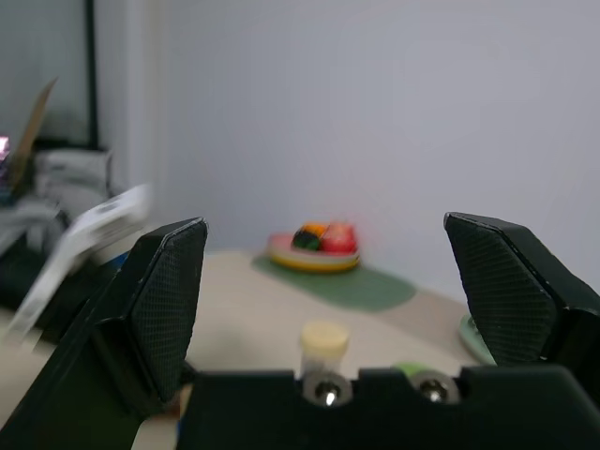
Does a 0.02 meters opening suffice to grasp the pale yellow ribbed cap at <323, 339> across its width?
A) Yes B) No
B) No

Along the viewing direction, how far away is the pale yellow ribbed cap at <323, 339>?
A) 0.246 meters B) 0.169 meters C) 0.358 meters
A) 0.246 meters

